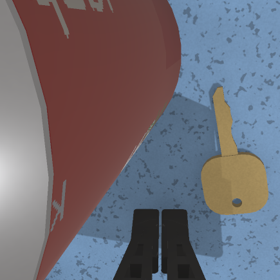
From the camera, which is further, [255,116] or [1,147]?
[255,116]

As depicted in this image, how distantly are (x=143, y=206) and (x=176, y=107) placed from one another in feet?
0.15

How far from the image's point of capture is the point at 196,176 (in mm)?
143

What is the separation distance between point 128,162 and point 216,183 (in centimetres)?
3.7

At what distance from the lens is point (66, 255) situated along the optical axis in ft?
0.56

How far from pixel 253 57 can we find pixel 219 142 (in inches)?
1.33

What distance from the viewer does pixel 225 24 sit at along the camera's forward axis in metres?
0.12

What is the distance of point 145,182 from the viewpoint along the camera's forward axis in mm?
150

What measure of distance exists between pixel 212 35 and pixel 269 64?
0.02m

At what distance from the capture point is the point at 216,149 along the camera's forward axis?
5.43 inches

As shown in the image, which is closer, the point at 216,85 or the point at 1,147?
the point at 1,147

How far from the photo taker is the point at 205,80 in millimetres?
131

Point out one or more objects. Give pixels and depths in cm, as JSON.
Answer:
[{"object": "can", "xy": [51, 112], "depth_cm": 3.3}, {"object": "key", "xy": [232, 170], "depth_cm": 13.6}]

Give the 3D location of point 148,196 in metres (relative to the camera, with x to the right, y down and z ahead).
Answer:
(0.004, 0.024, 0.151)

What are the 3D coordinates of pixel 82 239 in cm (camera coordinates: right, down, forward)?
(-2.6, 4.6, 16.6)

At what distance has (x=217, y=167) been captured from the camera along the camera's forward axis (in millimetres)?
137

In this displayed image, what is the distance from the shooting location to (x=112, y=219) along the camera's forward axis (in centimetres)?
15.9
